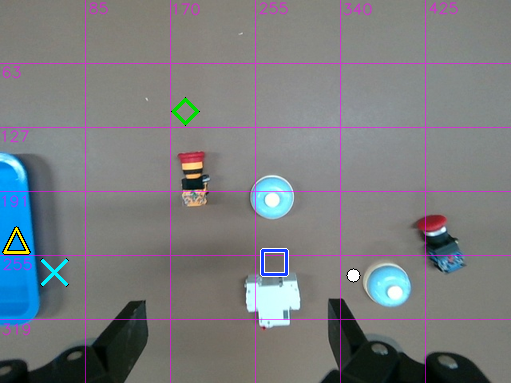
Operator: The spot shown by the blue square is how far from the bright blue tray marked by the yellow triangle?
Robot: 41.1 cm.
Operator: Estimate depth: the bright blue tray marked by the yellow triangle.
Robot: 48.5 cm.
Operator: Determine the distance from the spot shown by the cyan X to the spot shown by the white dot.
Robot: 47.3 cm.
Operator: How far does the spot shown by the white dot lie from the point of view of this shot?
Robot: 47.0 cm.
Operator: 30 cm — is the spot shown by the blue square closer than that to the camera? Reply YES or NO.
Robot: NO.
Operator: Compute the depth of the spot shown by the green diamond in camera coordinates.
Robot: 45.5 cm.
